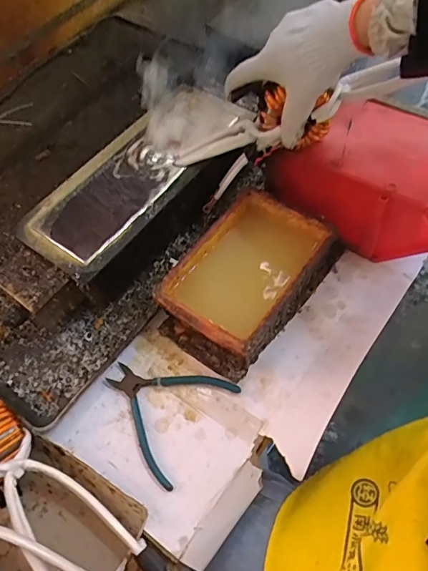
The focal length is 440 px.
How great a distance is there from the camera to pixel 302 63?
412 mm

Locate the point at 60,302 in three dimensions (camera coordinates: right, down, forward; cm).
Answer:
(-18.2, 2.0, 51.7)

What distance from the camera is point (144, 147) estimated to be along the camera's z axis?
23.38 inches

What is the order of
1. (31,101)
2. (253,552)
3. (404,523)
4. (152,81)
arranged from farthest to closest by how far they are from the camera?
1. (31,101)
2. (152,81)
3. (253,552)
4. (404,523)

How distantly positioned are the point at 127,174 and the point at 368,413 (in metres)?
1.04

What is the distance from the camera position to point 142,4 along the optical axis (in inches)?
38.20

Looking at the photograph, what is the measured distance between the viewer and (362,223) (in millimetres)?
527

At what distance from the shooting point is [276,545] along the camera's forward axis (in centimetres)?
45.8

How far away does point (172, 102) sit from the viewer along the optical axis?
0.65 meters

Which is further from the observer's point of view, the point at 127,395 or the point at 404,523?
the point at 127,395

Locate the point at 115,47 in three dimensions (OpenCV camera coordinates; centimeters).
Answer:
(-20.5, -49.5, 91.0)

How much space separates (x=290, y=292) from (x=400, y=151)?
20.9cm

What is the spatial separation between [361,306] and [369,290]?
2.9 cm

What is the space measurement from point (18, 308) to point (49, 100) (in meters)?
0.51

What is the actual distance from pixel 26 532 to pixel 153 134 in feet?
1.58

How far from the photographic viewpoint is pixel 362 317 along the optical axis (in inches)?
20.53

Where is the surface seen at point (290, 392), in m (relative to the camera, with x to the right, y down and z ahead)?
(0.085, 0.119, 0.486)

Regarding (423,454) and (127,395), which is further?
(127,395)

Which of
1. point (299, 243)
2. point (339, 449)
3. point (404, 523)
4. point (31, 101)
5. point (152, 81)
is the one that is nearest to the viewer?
point (404, 523)

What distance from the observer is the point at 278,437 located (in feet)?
1.50

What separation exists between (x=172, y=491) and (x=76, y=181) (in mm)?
395

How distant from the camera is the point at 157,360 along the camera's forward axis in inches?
20.63

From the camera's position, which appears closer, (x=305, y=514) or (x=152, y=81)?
(x=305, y=514)
